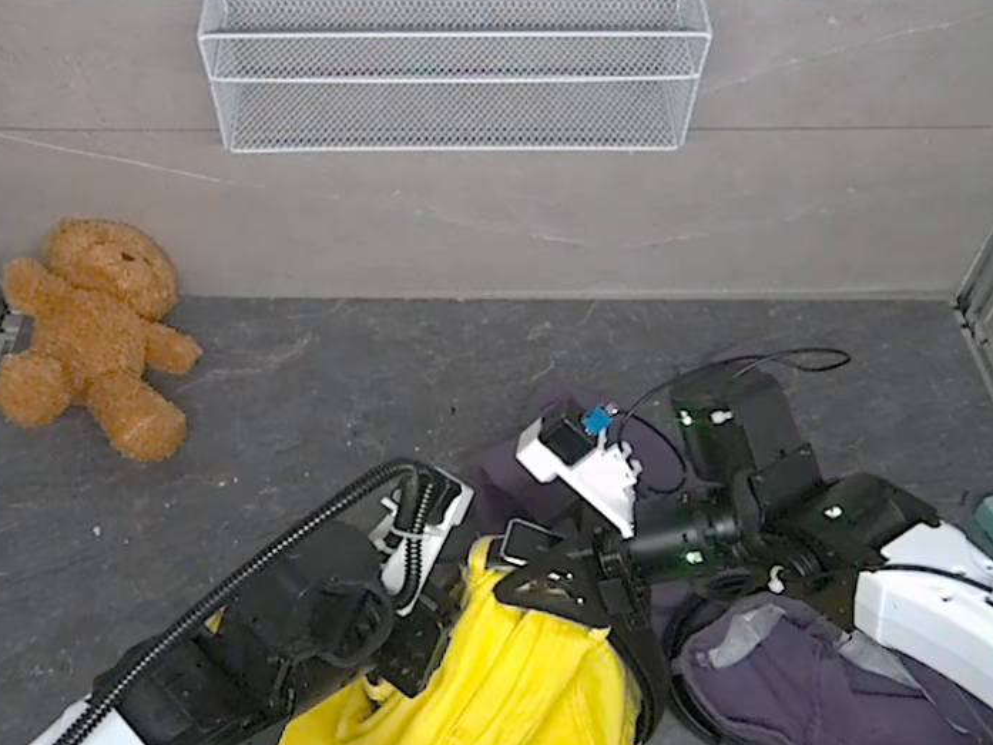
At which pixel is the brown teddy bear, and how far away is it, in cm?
(91, 311), 109.7 cm
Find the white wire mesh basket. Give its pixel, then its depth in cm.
(269, 57), 91.0 cm
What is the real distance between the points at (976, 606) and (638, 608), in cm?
20.7
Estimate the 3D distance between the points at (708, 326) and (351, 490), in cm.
79.8
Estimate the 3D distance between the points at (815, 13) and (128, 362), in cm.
77.3
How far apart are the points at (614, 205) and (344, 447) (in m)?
0.407
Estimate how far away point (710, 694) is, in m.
0.895
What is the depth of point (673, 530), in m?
0.672
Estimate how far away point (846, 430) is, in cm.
111.8
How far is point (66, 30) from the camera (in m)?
1.000
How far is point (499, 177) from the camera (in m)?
1.139
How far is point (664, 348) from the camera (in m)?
1.191
